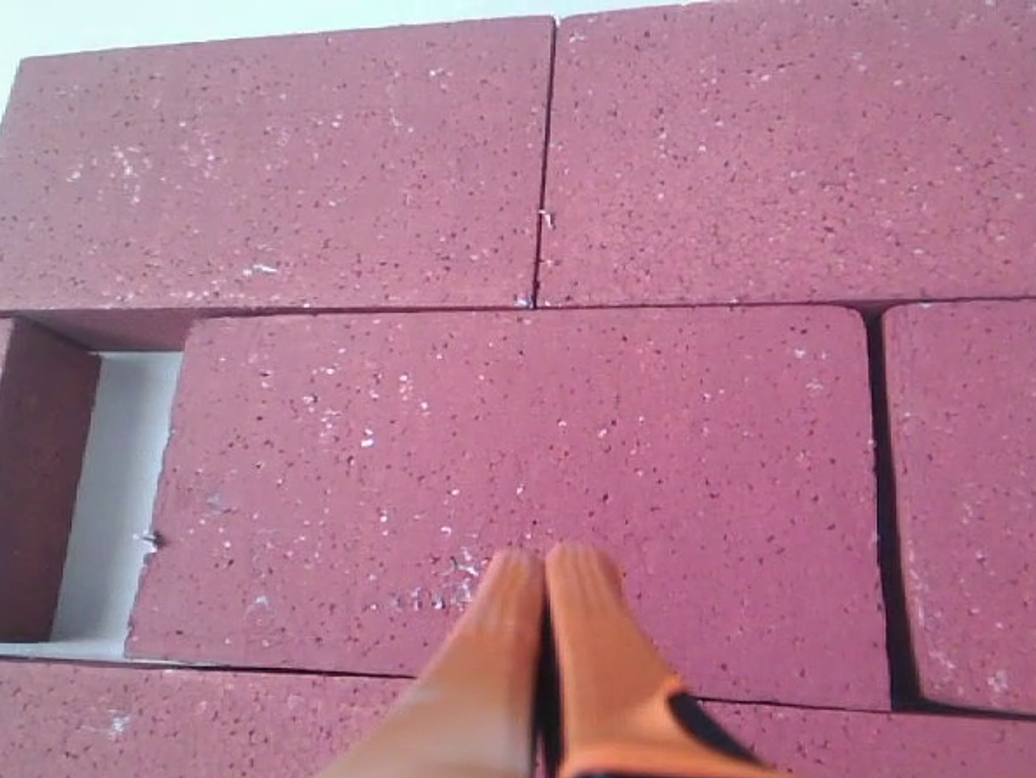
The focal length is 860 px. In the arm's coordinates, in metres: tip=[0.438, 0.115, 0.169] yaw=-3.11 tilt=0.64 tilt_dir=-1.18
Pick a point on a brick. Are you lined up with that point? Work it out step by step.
Brick: at (1000, 385)
Where the gripper would land, going straight down: (661, 605)
Offset right in the picture ≈ 0.098 m
Offset up in the picture ≈ 0.064 m
Picture right, in the arm's axes = (cos(yaw), sin(yaw)) = (cos(-3.11), sin(-3.11)) = (-1.000, -0.032)
Picture up, in the arm's axes = (-sin(yaw), cos(yaw)) = (0.032, -1.000)
Move = offset right · picture right + offset up · picture up = 0.098 · (-1.000, -0.032) + 0.064 · (0.032, -1.000) = (-0.096, -0.067) m
New position = tip + move = (0.438, 0.115) + (-0.096, -0.067) = (0.342, 0.048) m
Distance to move = √((-0.096)² + (-0.067)²) = 0.117 m
Lined up (within 0.02 m)? 0.117 ≥ 0.02, so no
